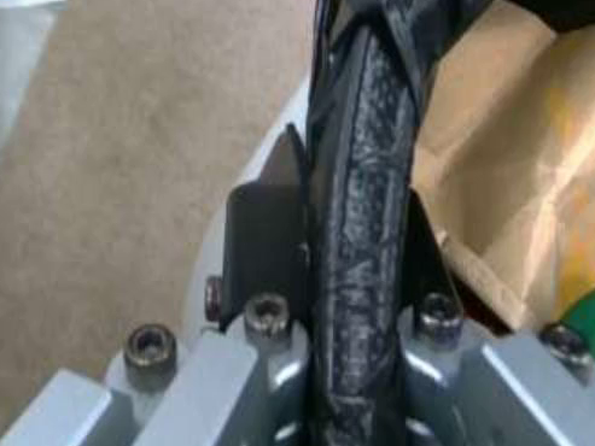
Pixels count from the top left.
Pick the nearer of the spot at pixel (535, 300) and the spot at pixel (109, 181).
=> spot at pixel (535, 300)
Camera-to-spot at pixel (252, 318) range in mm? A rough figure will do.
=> 88
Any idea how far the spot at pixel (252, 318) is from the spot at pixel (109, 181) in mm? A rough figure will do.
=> 550
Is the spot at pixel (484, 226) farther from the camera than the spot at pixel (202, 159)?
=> no
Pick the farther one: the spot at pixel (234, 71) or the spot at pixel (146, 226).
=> spot at pixel (234, 71)
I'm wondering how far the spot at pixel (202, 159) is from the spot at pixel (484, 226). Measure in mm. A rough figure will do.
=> 543
